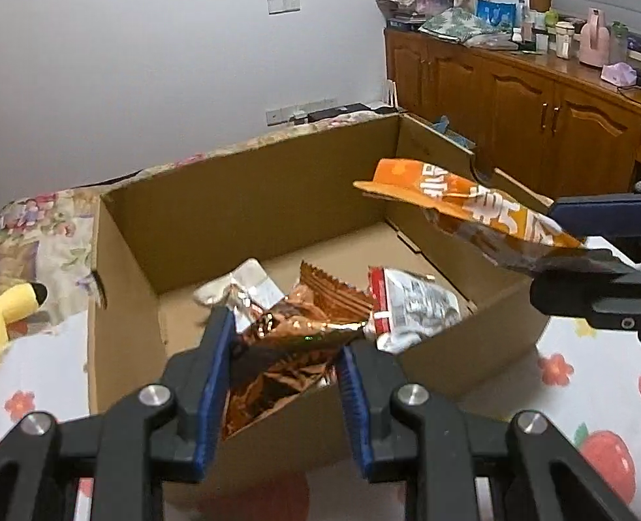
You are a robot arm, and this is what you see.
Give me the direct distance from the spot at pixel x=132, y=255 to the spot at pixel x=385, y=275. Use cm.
roughly 22.9 cm
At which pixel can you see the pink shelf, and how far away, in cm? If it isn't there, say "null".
null
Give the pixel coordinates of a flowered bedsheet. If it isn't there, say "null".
x=596, y=409
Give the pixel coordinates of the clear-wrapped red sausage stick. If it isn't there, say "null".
null
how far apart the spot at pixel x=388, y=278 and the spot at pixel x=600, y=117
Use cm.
roughly 125.6 cm
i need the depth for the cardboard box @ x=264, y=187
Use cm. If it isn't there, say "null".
roughly 37.2 cm
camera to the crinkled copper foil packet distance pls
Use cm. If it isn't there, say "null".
roughly 10.8 cm
